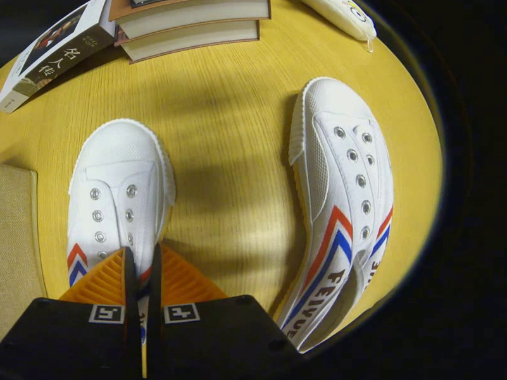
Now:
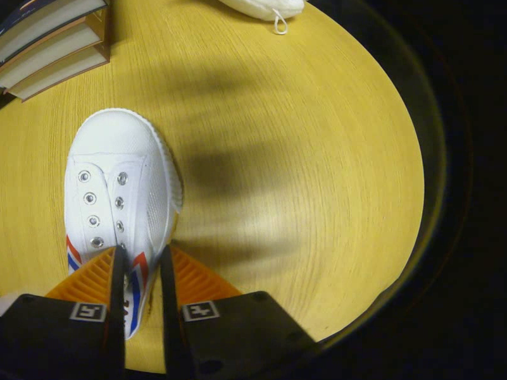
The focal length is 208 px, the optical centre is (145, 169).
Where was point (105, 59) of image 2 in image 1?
[258, 35]
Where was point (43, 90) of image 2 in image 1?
[174, 52]
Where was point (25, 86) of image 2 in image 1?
[154, 42]
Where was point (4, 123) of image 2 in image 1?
[98, 88]
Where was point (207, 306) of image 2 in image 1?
on the gripper
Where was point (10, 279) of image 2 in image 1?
hidden
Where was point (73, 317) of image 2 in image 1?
on the gripper
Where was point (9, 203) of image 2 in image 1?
hidden
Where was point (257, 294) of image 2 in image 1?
on the gripper
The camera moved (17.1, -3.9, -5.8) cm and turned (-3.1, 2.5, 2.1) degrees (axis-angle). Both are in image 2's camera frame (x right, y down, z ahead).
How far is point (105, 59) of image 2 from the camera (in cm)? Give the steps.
In image 1: (258, 35)
Lens distortion: too large to triangulate
Estimated depth: about 22.2 cm
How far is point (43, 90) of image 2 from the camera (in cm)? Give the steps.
In image 1: (174, 52)
Lens distortion: too large to triangulate
Estimated depth: about 26.3 cm
